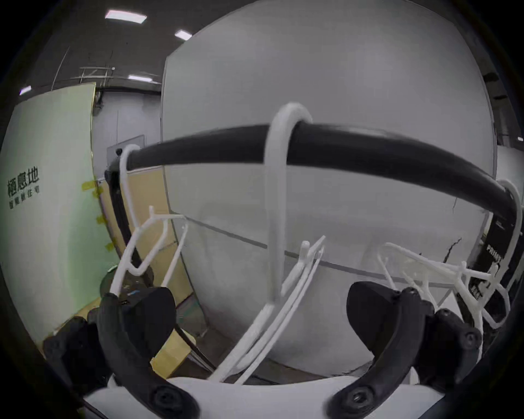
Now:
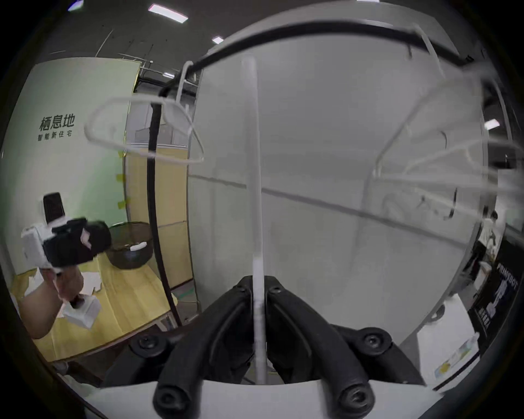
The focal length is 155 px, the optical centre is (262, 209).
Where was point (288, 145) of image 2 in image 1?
[285, 207]
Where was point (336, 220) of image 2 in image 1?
[337, 276]
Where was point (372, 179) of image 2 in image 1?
[373, 244]
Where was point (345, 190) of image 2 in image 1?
[346, 254]
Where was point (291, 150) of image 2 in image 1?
[290, 213]
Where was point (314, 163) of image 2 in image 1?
[316, 229]
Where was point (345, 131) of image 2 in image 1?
[352, 196]
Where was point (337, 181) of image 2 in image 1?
[339, 246]
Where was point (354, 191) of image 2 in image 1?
[355, 254]
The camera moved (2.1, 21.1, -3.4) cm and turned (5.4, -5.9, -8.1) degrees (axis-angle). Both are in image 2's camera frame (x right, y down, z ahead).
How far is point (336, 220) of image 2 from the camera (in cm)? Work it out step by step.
Match in image 1: (337, 276)
Lens distortion: too large to triangulate
Depth by eye ≈ 34.9 cm
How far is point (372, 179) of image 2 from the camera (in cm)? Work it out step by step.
Match in image 1: (373, 244)
Lens distortion: too large to triangulate
Depth by eye ≈ 28.7 cm
